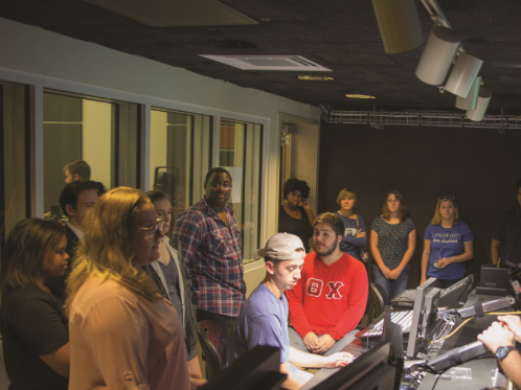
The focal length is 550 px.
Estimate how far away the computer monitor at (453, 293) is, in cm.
400.8
